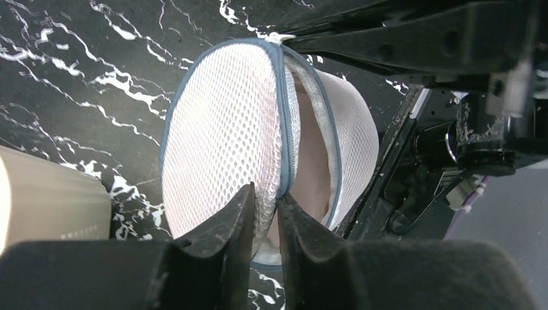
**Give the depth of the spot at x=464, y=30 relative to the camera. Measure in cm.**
9.2 centimeters

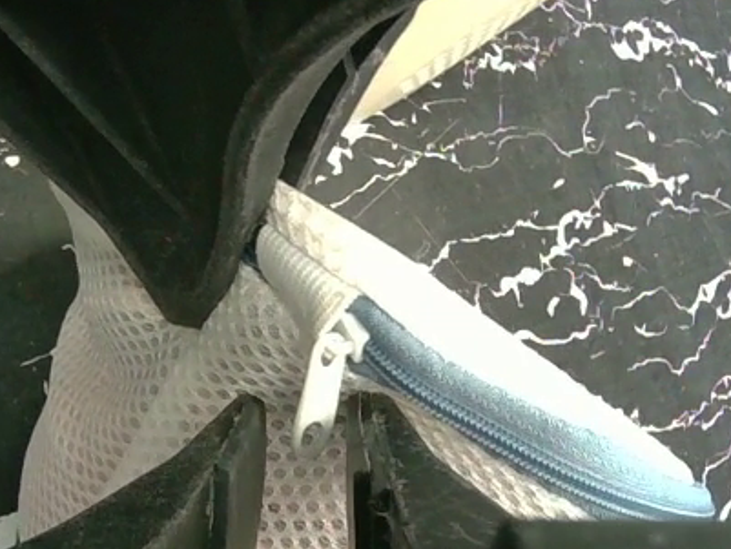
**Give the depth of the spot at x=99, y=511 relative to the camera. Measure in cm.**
8.5 centimeters

